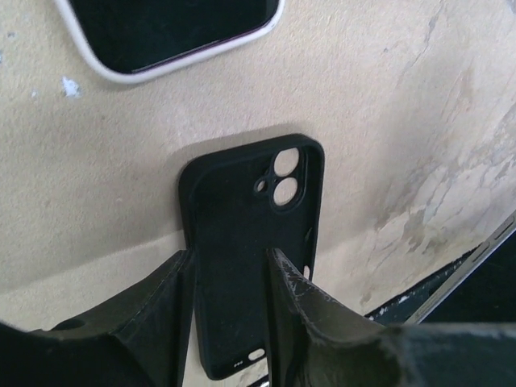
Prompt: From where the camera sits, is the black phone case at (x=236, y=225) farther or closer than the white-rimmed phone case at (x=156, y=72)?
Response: farther

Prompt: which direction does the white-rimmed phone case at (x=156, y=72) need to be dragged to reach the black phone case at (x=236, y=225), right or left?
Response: right

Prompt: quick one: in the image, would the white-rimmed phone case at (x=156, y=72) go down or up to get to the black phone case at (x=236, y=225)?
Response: down

